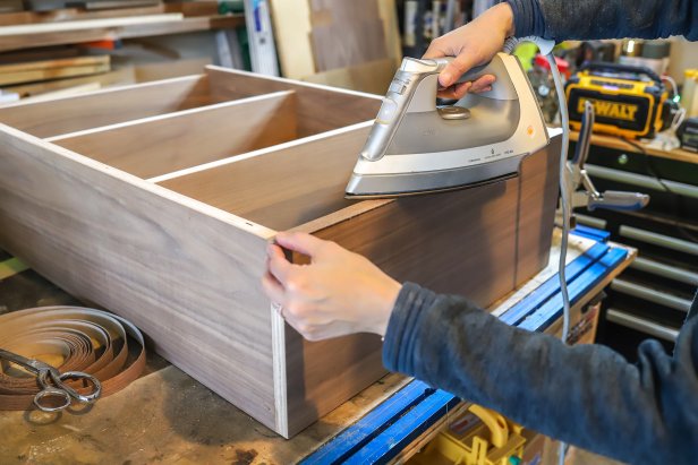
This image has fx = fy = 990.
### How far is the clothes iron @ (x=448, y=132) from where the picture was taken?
~131.4 centimeters.

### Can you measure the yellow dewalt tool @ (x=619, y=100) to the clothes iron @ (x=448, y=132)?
~115.9 centimeters.

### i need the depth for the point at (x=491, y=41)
~134.1 centimeters.

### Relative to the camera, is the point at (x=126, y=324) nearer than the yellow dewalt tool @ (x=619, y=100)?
Yes.

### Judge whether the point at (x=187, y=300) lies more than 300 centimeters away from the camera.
No.

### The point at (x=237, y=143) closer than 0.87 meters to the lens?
No.

